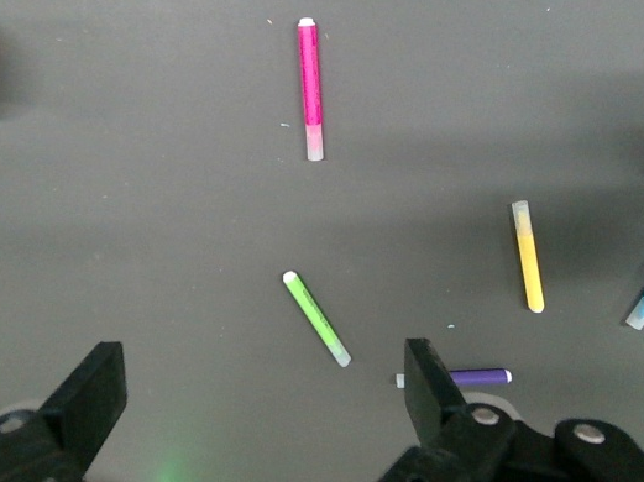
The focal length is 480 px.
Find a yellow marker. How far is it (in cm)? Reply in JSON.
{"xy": [535, 302], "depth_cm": 51.9}
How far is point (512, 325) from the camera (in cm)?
54.0
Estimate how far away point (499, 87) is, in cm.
45.6
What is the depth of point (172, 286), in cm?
53.2
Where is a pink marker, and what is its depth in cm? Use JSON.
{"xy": [308, 30], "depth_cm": 43.3}
